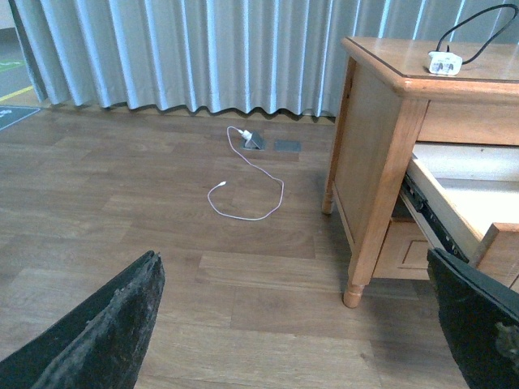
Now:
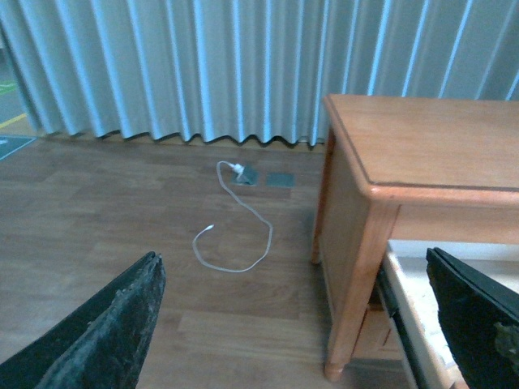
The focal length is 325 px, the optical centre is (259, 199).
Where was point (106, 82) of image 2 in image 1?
[114, 50]
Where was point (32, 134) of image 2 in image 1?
[37, 105]
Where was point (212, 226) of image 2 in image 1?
[224, 183]
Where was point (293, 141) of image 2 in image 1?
[298, 112]
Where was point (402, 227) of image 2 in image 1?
[429, 126]
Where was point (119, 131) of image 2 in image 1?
[125, 102]
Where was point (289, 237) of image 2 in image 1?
[300, 193]
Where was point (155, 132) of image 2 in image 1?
[161, 103]
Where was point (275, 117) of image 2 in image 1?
[281, 90]
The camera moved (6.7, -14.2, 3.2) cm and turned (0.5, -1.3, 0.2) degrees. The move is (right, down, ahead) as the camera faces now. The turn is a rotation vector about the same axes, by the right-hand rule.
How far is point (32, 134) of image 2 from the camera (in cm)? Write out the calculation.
In image 1: (37, 105)
Lens distortion: small
With the camera's turn undone = (37, 105) rotated by (-0.5, 1.3, -0.2) degrees = (48, 110)
Parallax in y = 110 - 134 = -24 px
Pixels from centre = 110 - 199 = -89 px
Depth = (focal length * move down - pixels from centre * move ahead) / parallax = (325 * (-14.2) - (-89) * 3.2) / (-24) = (-4615 - (-284.8)) / (-24) = -4330.2 / (-24) = 180.4 cm
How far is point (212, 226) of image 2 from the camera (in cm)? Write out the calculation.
In image 1: (224, 183)
Lens distortion: small
With the camera's turn undone = (224, 183) rotated by (-0.5, 1.3, -0.2) degrees = (231, 186)
Parallax in y = 186 - 226 = -40 px
Pixels from centre = 186 - 199 = -13 px
Depth = (focal length * move down - pixels from centre * move ahead) / parallax = (325 * (-14.2) - (-13) * 3.2) / (-40) = (-4615 - (-41.6)) / (-40) = -4573.4 / (-40) = 114.3 cm
